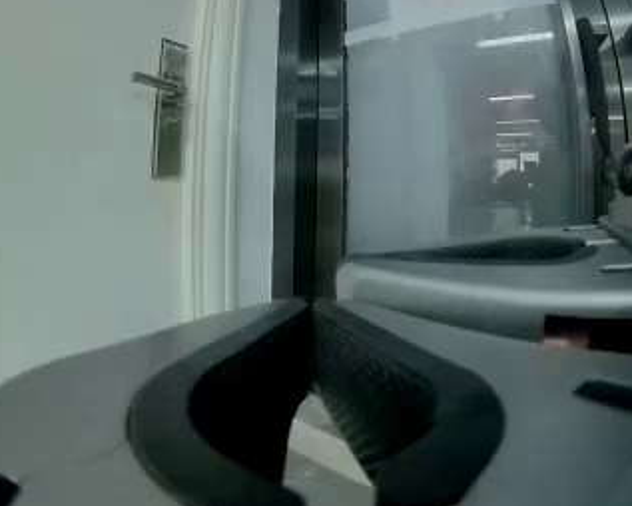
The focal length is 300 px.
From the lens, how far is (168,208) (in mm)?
642

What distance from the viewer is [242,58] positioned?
2.230 feet

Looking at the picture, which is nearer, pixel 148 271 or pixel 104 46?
pixel 104 46

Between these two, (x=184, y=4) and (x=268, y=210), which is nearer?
(x=184, y=4)

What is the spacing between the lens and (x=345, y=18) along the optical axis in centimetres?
77.7

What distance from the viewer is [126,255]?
1.896 feet

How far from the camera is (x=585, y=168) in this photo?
55.9 cm

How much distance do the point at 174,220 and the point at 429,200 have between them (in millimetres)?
651

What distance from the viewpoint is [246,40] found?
67.9 cm

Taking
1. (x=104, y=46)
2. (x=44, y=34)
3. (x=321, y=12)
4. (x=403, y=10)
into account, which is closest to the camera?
(x=44, y=34)

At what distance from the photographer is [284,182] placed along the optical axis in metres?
0.87

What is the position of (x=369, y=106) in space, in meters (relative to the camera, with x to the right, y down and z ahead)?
(0.167, -0.428, 0.812)

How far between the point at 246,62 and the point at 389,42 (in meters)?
0.44

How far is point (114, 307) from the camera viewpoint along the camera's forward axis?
1.883 feet

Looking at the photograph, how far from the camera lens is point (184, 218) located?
0.68 m

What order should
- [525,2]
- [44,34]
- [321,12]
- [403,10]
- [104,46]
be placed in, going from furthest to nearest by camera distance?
1. [321,12]
2. [403,10]
3. [525,2]
4. [104,46]
5. [44,34]

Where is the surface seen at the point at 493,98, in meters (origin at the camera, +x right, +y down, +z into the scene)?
(0.464, -0.364, 0.632)

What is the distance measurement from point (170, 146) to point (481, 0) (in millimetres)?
908

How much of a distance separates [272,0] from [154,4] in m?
0.43

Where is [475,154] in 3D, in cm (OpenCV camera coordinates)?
(41.5, -23.2, 69.3)

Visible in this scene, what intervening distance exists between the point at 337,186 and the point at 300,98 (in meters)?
0.30

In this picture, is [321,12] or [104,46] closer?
[104,46]

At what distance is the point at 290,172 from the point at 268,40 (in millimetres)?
424
